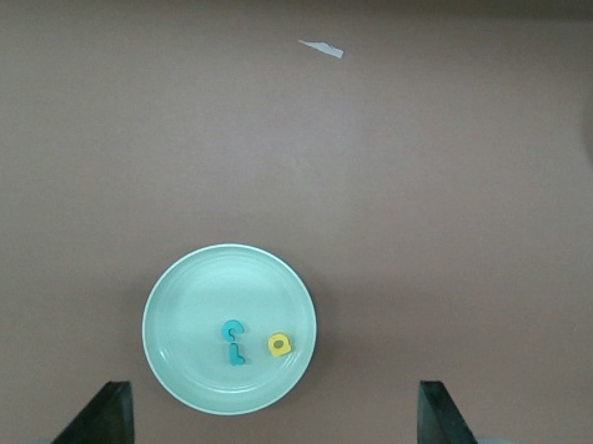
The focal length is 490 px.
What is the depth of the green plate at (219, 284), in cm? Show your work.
Physical size ≈ 19.8 cm
Opposite edges: (142, 329), (316, 329)
Size in the image = 316 - 142 = 174 px
Distance from the camera = focal length · physical size / size in the image = 490 · 19.8 / 174 = 55.8 cm
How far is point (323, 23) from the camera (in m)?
0.580
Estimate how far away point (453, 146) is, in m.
0.590
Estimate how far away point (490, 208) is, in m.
0.593
